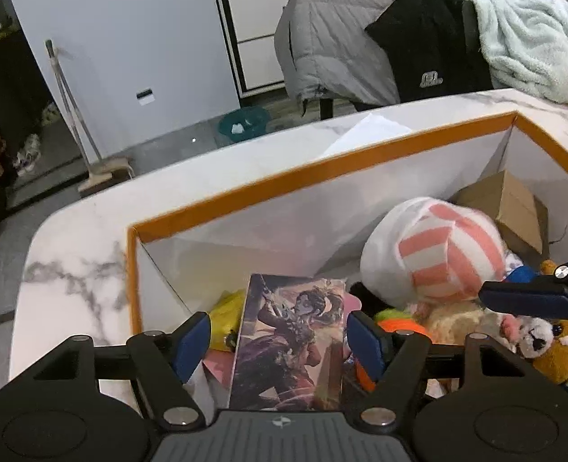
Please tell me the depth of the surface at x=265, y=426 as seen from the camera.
The surface at x=265, y=426 sits about 0.057 meters away.
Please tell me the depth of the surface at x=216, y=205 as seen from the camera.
The surface at x=216, y=205 sits about 0.183 meters away.
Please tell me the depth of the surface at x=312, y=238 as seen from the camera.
The surface at x=312, y=238 sits about 0.228 meters away.
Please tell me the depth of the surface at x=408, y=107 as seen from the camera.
The surface at x=408, y=107 sits about 0.426 meters away.
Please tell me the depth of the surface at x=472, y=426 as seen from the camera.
The surface at x=472, y=426 sits about 0.050 meters away.
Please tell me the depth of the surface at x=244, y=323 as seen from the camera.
The surface at x=244, y=323 sits about 0.178 meters away.
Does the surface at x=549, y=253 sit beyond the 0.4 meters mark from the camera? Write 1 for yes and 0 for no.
0
